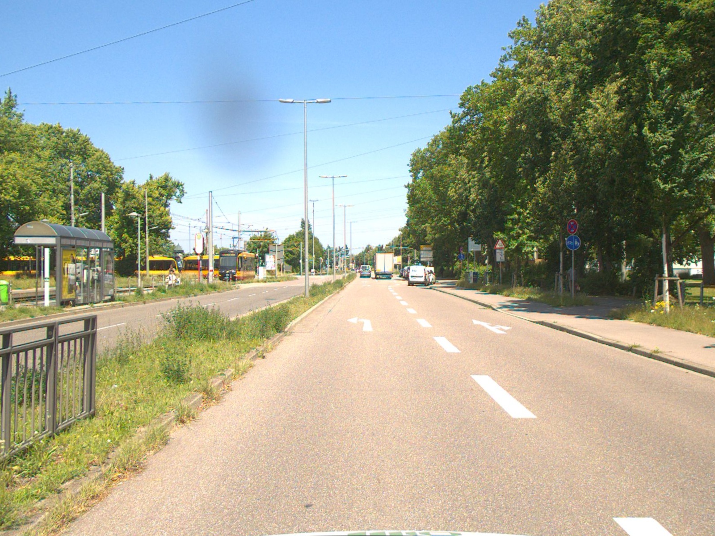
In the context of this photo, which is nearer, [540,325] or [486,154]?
[540,325]

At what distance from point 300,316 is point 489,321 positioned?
568cm

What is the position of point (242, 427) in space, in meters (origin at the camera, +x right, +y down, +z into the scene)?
(-1.11, 1.47, 7.00)

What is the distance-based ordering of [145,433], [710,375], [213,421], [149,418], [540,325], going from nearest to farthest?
[145,433], [149,418], [213,421], [710,375], [540,325]

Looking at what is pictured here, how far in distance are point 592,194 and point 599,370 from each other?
3084cm

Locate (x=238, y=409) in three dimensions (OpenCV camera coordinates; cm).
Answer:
(-130, 147, 792)

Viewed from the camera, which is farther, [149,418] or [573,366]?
[573,366]

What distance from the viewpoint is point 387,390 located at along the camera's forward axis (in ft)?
29.8

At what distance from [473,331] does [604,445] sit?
1197cm

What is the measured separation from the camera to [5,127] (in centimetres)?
7906

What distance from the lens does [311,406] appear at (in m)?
8.05

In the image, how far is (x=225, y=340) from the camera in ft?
44.4

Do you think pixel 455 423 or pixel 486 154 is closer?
pixel 455 423

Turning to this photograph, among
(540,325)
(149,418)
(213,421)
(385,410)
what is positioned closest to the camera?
(149,418)

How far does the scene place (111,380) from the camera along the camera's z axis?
8.99m

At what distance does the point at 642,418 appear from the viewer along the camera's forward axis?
7385mm

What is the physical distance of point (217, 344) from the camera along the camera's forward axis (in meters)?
13.2

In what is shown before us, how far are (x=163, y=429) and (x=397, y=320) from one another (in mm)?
15688

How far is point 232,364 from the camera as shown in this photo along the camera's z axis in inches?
407

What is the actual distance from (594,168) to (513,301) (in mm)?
7802

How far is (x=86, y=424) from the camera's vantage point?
245 inches

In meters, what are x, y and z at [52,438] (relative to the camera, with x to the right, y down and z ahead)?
(-2.32, 1.24, 5.52)

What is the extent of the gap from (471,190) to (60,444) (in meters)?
61.0
